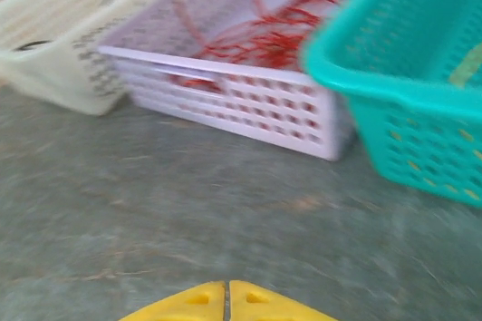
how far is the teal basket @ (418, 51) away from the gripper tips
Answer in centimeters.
About 26.6 cm straight-line.
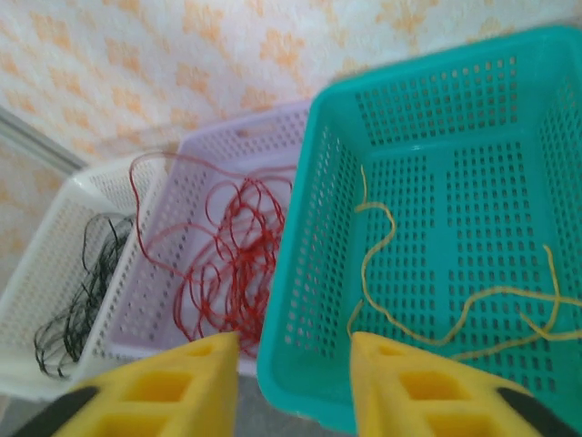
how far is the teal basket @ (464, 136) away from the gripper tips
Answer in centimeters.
About 40.1 cm straight-line.
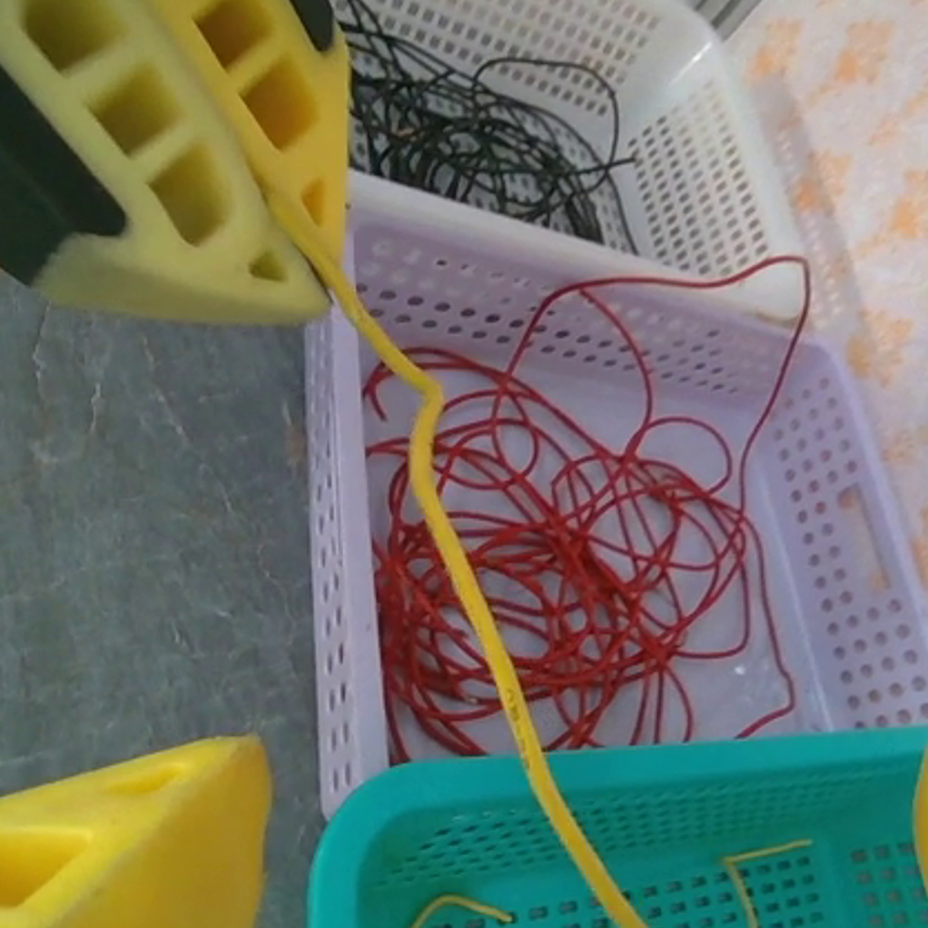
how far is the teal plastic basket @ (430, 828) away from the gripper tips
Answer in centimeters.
About 21.2 cm straight-line.
